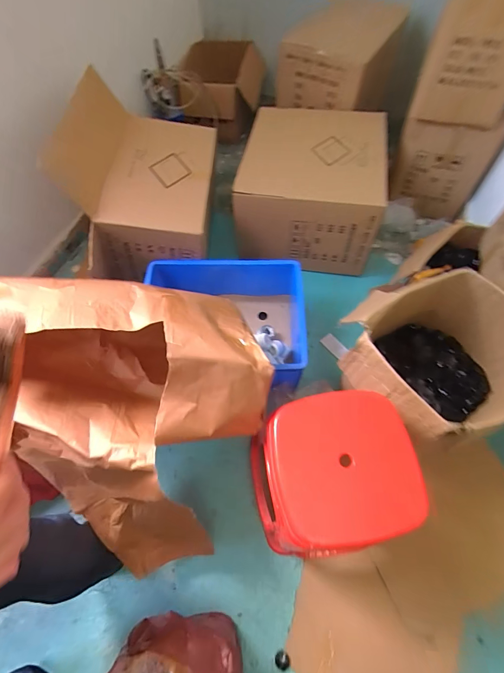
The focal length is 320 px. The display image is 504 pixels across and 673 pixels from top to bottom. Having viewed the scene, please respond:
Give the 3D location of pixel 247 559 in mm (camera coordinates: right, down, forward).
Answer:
(-12, 632, 920)

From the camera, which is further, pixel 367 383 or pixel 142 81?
pixel 142 81

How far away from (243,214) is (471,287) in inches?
31.39

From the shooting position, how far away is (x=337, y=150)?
3.921 ft

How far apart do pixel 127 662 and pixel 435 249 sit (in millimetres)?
1326

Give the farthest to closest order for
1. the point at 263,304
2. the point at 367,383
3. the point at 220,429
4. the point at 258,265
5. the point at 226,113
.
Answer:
the point at 226,113 > the point at 263,304 > the point at 258,265 > the point at 367,383 > the point at 220,429

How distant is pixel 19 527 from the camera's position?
0.767 ft

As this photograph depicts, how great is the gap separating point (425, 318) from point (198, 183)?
951mm

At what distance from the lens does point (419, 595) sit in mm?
860

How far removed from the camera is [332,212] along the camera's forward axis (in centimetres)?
107.6

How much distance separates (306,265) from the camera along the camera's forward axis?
1358mm

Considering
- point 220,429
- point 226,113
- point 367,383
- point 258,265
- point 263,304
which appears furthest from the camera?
point 226,113

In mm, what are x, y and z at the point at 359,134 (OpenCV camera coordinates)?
(385, -724, 1164)

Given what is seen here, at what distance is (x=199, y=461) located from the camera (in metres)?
1.062

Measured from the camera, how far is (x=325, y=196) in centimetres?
126.3

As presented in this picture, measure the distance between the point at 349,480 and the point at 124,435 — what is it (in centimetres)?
46.0

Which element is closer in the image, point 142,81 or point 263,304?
point 263,304

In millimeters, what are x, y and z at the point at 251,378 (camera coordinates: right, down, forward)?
(-1, 82, 644)

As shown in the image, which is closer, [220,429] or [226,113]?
[220,429]

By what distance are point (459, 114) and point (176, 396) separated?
1.243 m

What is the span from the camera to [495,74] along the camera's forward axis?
963 mm

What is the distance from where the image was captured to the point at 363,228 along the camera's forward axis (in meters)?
1.112

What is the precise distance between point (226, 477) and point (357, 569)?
1.459ft
